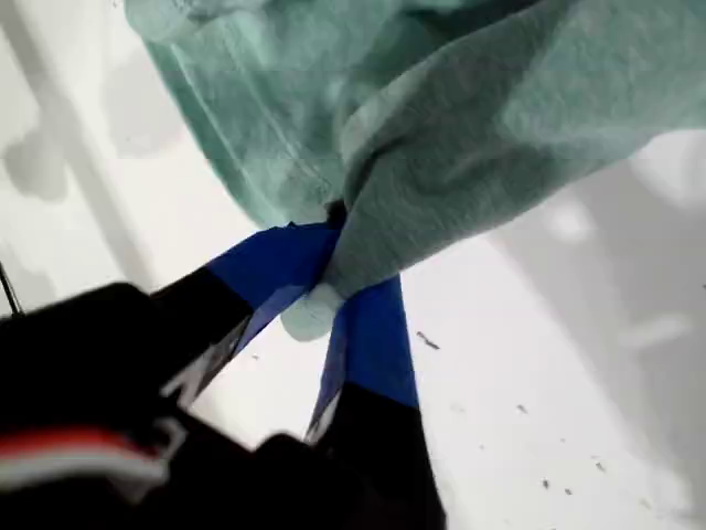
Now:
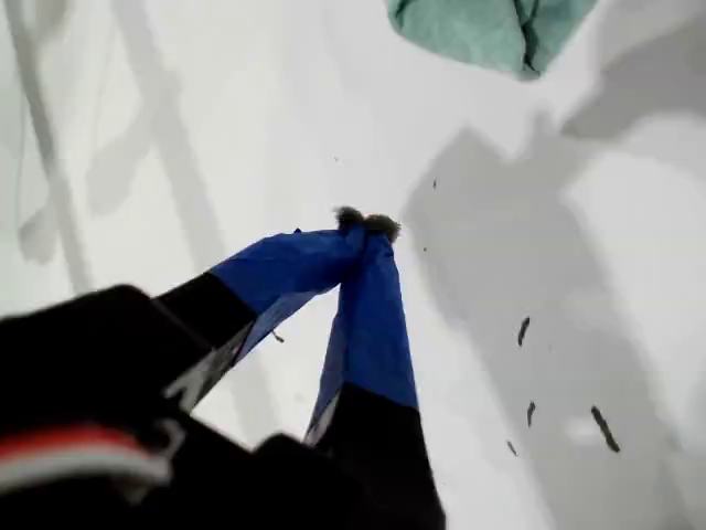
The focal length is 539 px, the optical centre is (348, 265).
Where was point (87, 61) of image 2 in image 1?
out of view
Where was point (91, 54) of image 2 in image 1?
out of view
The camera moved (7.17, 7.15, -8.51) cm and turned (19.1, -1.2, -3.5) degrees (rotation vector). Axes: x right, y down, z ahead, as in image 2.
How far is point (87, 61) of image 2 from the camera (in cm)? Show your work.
Match in image 1: out of view, so can't triangulate
Estimated depth: about 31.4 cm
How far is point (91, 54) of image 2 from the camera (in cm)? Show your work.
Match in image 1: out of view, so can't triangulate
Estimated depth: about 31.0 cm
